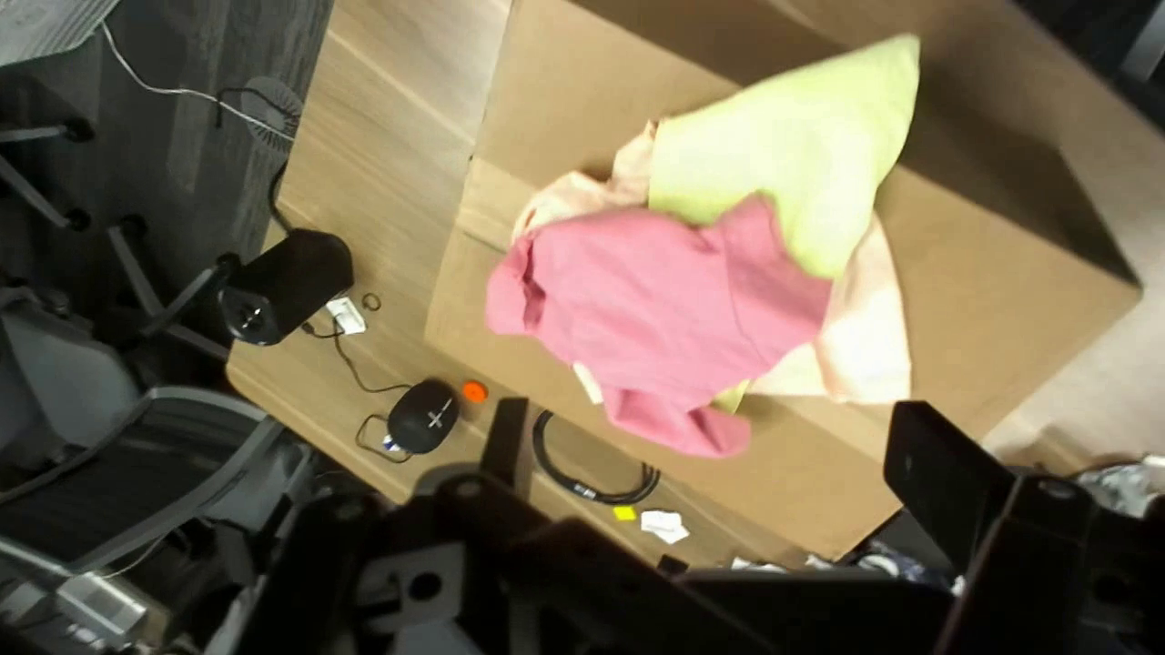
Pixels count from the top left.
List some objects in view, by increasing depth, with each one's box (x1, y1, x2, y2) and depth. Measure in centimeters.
- yellow cloth: [648, 35, 919, 278]; 41.5 cm
- cardboard box: [426, 0, 1140, 557]; 44.7 cm
- pink cloth: [486, 196, 831, 458]; 47.3 cm
- peach cloth: [513, 123, 912, 410]; 50.2 cm
- small black speaker: [218, 229, 354, 345]; 91.0 cm
- black office chair: [0, 388, 284, 577]; 186.8 cm
- black office chair: [0, 120, 94, 231]; 226.5 cm

